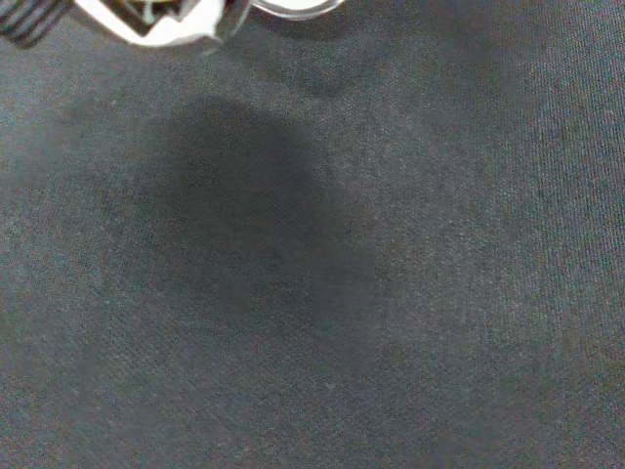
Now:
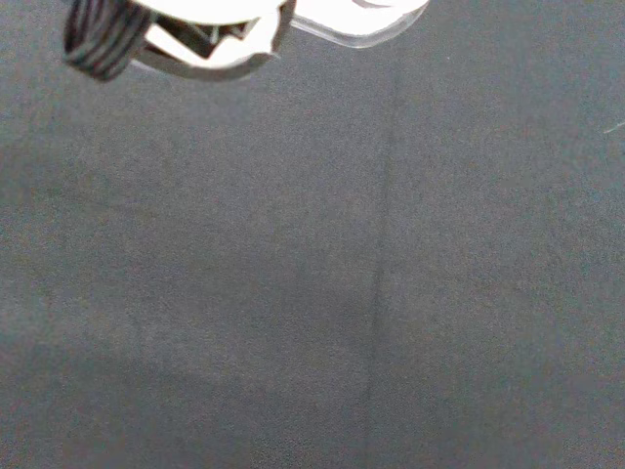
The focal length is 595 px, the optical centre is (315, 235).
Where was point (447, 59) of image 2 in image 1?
out of view
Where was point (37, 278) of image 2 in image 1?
[67, 200]
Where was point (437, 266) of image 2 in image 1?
out of view
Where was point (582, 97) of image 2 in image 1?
out of view
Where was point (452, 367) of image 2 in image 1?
out of view
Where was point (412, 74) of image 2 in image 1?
out of view
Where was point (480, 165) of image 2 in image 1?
out of view
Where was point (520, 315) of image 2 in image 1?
out of view
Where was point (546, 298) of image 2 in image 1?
out of view
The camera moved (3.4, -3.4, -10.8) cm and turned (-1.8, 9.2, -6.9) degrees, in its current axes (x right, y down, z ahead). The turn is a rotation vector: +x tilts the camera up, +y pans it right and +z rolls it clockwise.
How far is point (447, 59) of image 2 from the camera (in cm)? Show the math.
Match in image 1: out of view, so can't triangulate
Depth: about 32.2 cm
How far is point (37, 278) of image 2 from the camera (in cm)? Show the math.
Match in image 1: (67, 200)
Lens distortion: small
With the camera's turn undone = (67, 200) rotated by (1.8, -9.2, 6.9) degrees = (-47, 139)
Shift in y = 139 - 278 = -139 px
Pixels from centre = 139 - 235 = -96 px
Depth = (focal length * move down - pixels from centre * move ahead) / shift = (595 * (-3.4) - (-96) * (-10.8)) / (-139) = (-2023 - 1036.8) / (-139) = -3059.8 / (-139) = 22.0 cm
